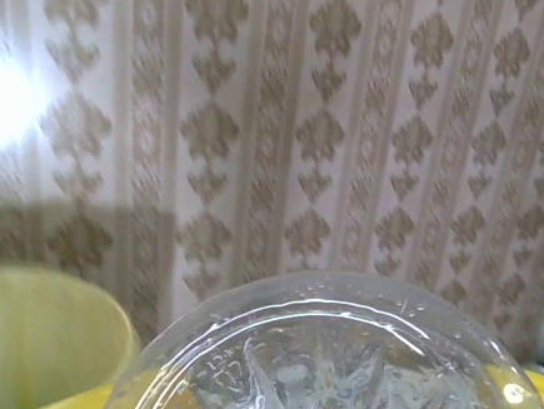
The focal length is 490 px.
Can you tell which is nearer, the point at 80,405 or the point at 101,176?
the point at 80,405

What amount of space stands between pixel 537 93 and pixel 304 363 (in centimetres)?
76.5

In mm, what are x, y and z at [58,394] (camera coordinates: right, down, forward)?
(-219, 196, 520)

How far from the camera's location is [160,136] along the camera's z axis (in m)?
0.57

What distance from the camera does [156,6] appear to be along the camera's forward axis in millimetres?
517

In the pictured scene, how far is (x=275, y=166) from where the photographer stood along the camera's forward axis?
62.2 cm

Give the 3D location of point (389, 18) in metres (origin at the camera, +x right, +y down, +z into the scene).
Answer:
(0.146, -0.231, 0.595)

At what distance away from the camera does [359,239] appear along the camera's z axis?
70.1 centimetres

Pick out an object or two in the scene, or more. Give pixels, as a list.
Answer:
- clear bottle [319,400]

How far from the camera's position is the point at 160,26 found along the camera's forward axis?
1.721 feet

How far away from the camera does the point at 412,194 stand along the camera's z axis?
70.3 centimetres

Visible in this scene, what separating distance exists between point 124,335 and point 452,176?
514mm

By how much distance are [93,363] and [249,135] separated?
0.30 m

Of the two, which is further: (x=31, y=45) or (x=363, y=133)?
(x=363, y=133)

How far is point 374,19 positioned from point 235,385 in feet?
1.91

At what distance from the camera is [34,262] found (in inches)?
22.57

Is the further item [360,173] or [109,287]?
[360,173]

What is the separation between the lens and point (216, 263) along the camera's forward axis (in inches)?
25.40
